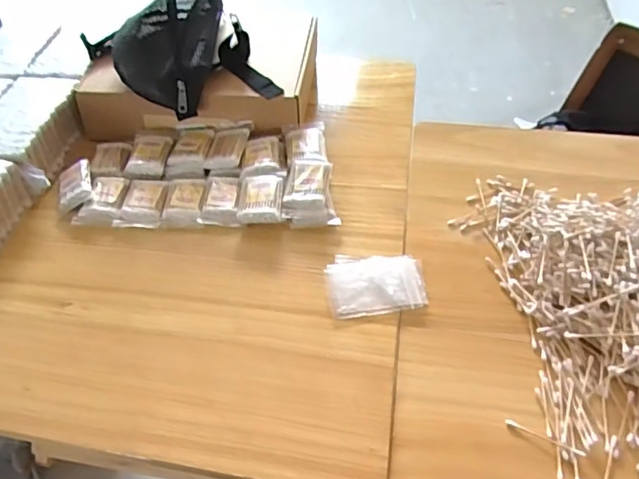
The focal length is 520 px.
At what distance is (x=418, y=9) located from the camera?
2.271 meters

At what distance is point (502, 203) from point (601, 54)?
36.82 inches

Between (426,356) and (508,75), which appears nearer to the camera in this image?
(426,356)

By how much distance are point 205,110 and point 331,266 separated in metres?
0.328

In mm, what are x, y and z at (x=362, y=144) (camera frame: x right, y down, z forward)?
(66, -149, 829)

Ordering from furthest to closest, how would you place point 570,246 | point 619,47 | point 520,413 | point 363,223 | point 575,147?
1. point 619,47
2. point 575,147
3. point 363,223
4. point 570,246
5. point 520,413

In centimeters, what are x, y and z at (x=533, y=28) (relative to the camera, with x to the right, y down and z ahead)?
(83.9, -83.2, 213.6)

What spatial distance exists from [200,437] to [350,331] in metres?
0.200

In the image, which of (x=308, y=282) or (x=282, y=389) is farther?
(x=308, y=282)

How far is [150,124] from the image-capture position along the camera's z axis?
826 mm

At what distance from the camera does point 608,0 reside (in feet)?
6.905

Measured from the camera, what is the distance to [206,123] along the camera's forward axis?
0.821 meters

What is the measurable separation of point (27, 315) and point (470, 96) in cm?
159.3

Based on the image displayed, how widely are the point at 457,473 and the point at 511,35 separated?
2.006m

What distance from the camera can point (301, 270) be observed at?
2.178 ft

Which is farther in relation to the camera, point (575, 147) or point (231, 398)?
point (575, 147)

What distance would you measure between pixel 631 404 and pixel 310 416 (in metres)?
0.316

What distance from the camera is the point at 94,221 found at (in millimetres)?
721

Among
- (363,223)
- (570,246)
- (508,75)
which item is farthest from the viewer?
(508,75)

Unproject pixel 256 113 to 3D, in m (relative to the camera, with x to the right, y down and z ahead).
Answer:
(-0.097, -0.193, 0.796)

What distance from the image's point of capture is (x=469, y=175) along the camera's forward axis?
78.1 centimetres

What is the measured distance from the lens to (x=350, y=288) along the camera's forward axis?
0.630 metres

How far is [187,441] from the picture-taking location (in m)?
0.513
